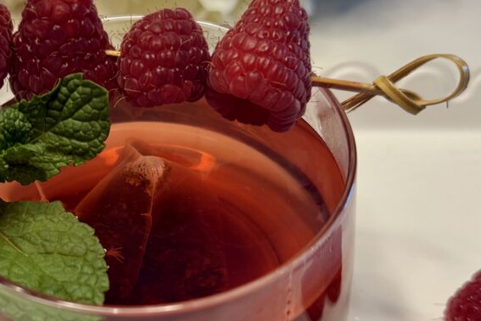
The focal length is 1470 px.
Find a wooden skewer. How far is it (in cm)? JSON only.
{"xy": [366, 90], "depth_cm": 29.5}
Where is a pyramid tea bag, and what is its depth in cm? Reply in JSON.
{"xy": [125, 216], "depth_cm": 30.9}
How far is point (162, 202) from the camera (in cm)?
31.7
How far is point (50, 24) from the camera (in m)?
0.286
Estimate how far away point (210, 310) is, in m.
0.260
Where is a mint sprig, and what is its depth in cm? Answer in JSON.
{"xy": [11, 224], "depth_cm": 27.6}
